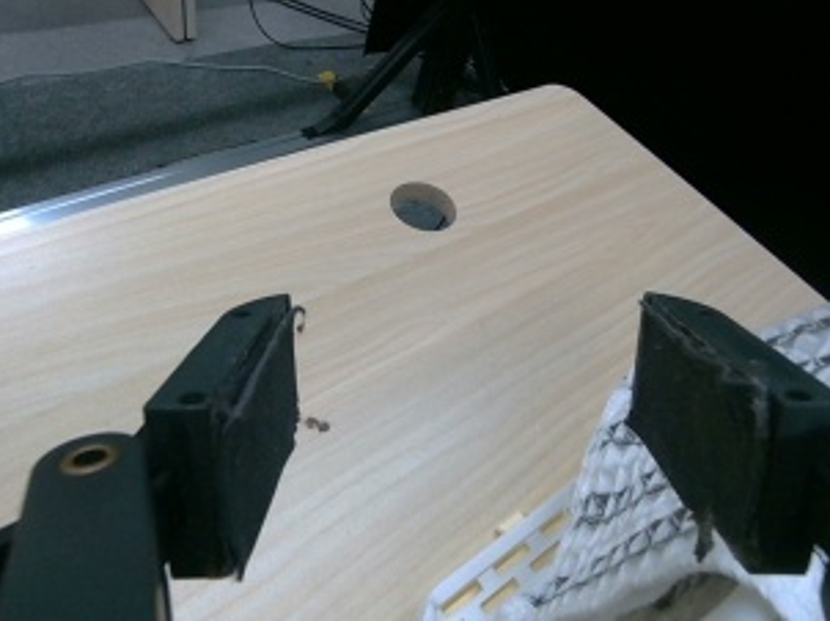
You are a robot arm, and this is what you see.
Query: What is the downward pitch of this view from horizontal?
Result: approximately 51 deg
